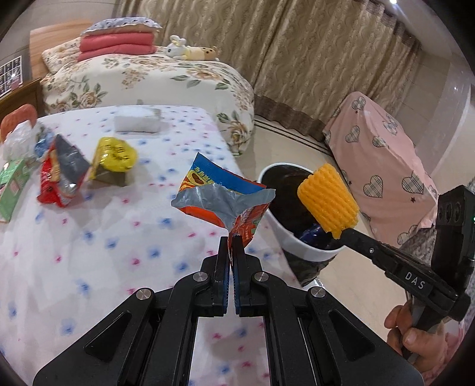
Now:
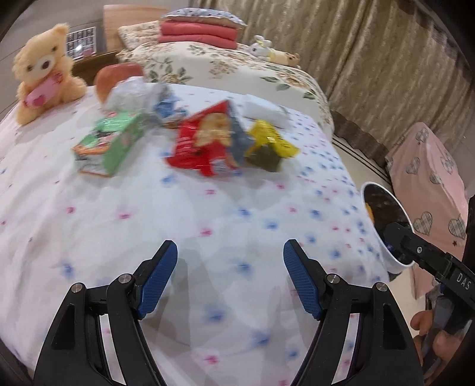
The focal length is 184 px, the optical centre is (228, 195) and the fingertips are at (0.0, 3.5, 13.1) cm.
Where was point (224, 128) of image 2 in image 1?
[57, 163]
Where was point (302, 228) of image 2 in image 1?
[144, 242]
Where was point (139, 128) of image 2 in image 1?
[24, 172]
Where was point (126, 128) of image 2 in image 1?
[12, 177]
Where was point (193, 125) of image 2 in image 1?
[48, 163]
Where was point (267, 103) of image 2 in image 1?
[139, 110]
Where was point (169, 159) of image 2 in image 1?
[38, 197]
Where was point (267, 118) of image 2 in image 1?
[139, 126]
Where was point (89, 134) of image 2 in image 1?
out of view
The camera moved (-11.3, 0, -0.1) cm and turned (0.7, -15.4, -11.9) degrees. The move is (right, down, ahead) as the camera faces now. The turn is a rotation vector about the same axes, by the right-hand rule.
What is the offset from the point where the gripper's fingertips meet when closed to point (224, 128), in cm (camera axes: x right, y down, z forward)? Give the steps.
Match in image 1: (57, 163)
Lens distortion: too large to triangulate
Depth by eye: about 15.2 cm
Right of the camera: about -0.4 cm
Down from the camera: about -5.8 cm
From the fingertips = (right, down, depth) - fingertips = (-0.4, -5.8, 15.2) - (0.0, 3.5, 13.1) = (-0.4, -9.3, 2.1) cm
Between the fingers? no
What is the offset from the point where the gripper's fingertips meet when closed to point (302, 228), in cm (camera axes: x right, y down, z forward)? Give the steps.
Match in image 1: (144, 242)
Lens distortion: too large to triangulate
Depth by eye: about 16.6 cm
Right of the camera: about 7.1 cm
Down from the camera: about 3.2 cm
From the fingertips = (right, down, depth) - fingertips = (7.1, 3.2, 16.6) - (0.0, 3.5, 13.1) = (7.1, -0.3, 3.5) cm
Between the fingers? no
